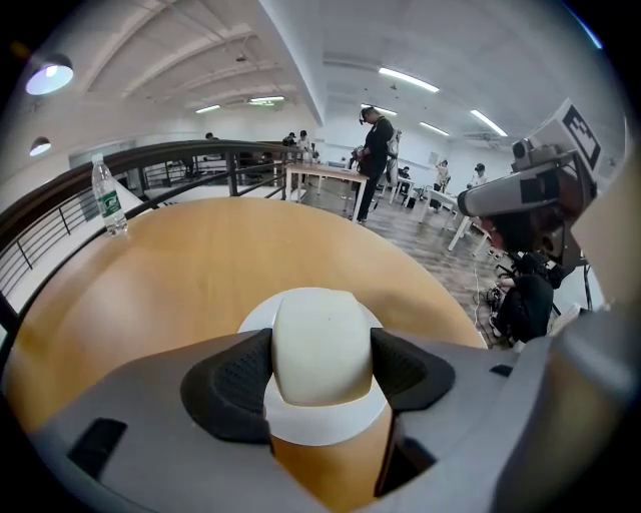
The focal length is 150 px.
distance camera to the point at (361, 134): 486.7 centimetres
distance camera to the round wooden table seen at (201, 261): 21.5 centimetres
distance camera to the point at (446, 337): 15.3 centimetres
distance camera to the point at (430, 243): 220.2 centimetres
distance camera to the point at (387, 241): 34.6 centimetres
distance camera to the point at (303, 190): 350.0 centimetres
